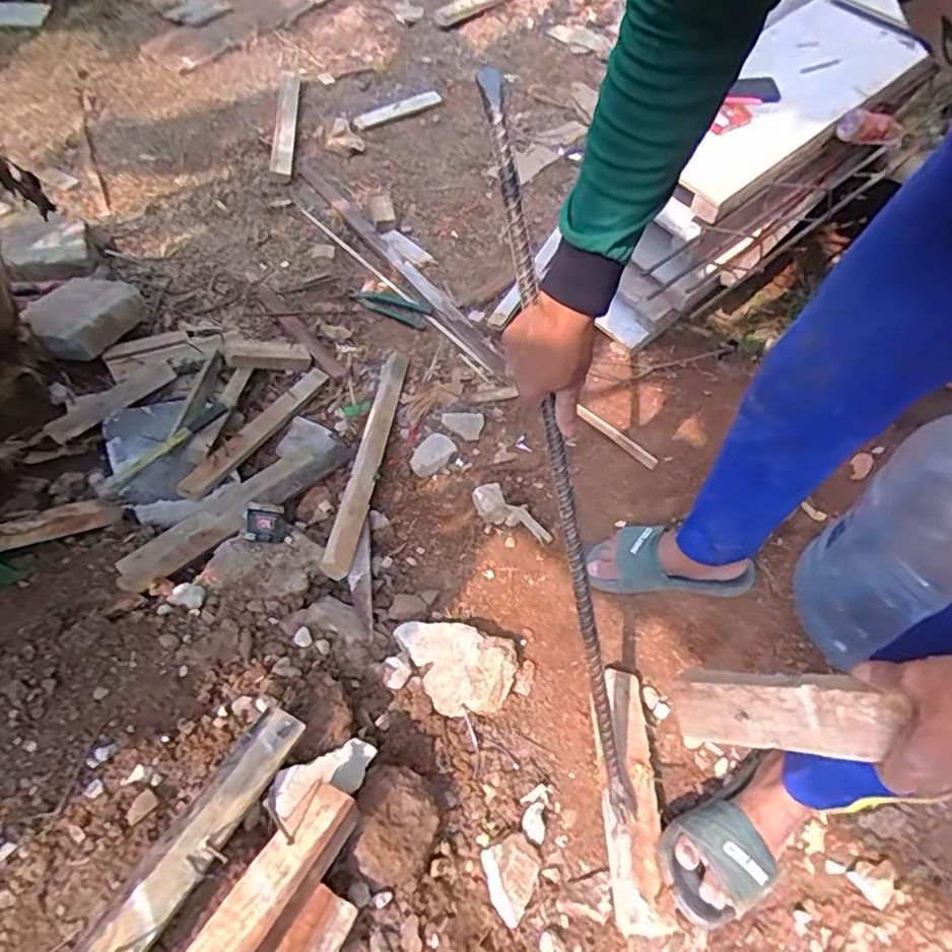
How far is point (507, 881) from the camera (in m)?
0.688
